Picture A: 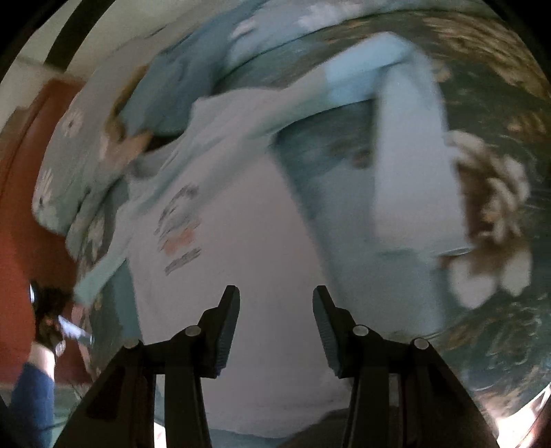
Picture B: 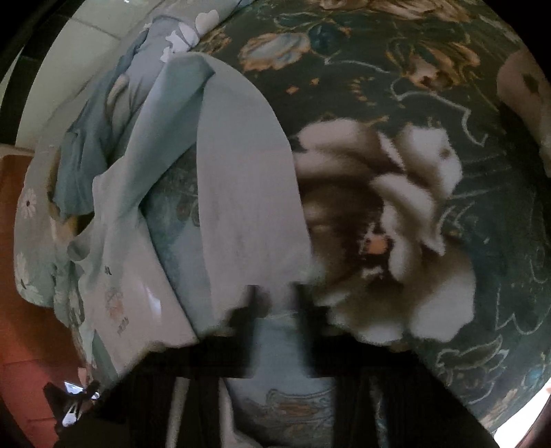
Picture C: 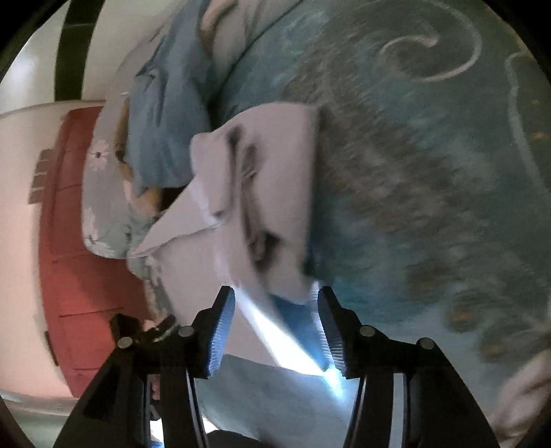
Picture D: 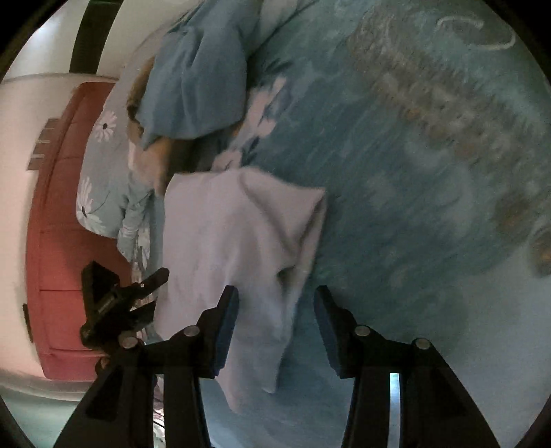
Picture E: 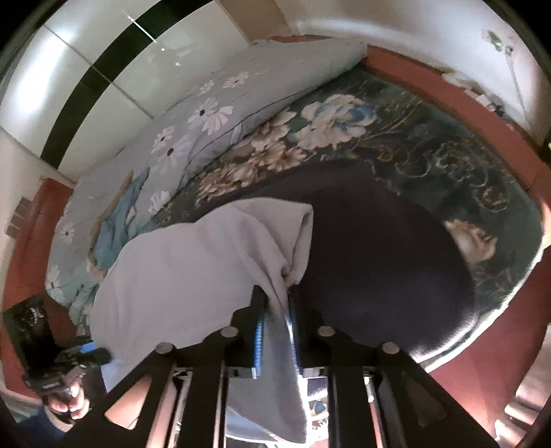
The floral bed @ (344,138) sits 37 cm from the camera.
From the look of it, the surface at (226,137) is 51 cm from the camera.
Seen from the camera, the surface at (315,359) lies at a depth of 7 cm.
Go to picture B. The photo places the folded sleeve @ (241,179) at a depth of 15 cm.
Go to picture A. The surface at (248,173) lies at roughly 23 cm from the camera.
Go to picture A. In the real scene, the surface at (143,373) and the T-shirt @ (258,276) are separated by 16 cm, point to point.
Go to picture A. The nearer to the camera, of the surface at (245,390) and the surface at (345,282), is the surface at (345,282).
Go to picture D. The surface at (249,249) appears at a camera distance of 13 cm.
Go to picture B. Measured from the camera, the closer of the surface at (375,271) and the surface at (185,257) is the surface at (375,271).
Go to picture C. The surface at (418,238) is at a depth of 8 cm.
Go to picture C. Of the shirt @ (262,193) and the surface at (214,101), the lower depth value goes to the shirt @ (262,193).
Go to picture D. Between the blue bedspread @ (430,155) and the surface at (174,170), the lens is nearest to the blue bedspread @ (430,155).
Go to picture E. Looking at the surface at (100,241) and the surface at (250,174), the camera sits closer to the surface at (250,174).
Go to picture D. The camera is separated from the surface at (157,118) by 19 cm.
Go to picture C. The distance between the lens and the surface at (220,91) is 20 cm.
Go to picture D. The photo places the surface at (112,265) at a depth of 72 cm.
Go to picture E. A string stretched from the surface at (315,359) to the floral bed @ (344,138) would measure 41 cm.
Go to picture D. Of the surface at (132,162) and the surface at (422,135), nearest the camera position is the surface at (422,135).
